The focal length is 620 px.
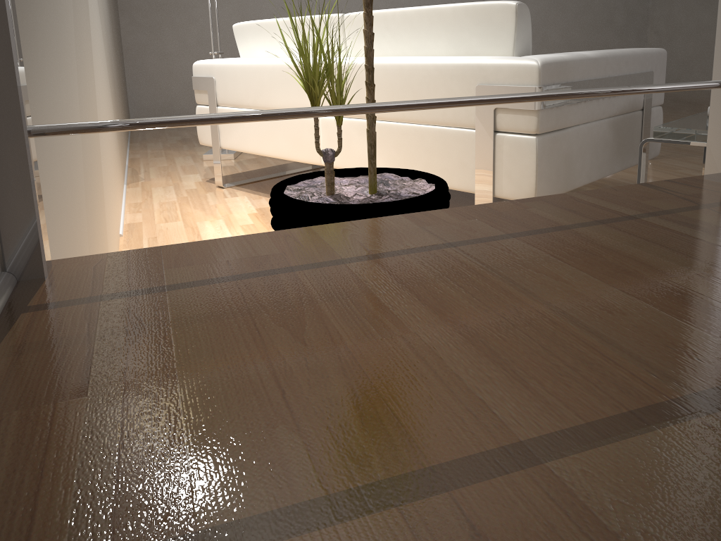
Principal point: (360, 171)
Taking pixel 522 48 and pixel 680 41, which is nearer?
pixel 522 48

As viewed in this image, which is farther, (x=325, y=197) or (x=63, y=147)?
(x=325, y=197)

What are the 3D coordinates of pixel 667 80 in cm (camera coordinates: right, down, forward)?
(364, -108, 729)

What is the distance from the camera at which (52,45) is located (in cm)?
92

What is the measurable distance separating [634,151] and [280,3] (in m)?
4.49

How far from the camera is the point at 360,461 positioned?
0.27 m

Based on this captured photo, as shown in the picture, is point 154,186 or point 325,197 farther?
point 154,186

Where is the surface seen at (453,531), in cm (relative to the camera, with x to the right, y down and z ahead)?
(3, 13, 23)

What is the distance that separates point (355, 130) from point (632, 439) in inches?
73.7

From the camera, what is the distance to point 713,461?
259mm

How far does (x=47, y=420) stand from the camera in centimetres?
30

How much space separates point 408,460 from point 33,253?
0.36 meters

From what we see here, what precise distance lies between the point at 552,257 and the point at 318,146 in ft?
2.58

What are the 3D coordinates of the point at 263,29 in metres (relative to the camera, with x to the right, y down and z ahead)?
(-0.41, -0.60, 2.62)

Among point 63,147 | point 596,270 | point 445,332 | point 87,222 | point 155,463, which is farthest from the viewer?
point 87,222

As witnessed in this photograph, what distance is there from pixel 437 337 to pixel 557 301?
99 mm

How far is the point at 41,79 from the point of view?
78cm

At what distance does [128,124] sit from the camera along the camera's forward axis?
505mm

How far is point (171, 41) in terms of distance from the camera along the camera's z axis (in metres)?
5.68

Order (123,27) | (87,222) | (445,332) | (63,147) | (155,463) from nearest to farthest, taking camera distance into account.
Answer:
(155,463)
(445,332)
(63,147)
(87,222)
(123,27)

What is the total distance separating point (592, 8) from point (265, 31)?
565 centimetres

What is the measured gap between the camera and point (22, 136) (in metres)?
0.47

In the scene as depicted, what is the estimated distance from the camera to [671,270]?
469mm
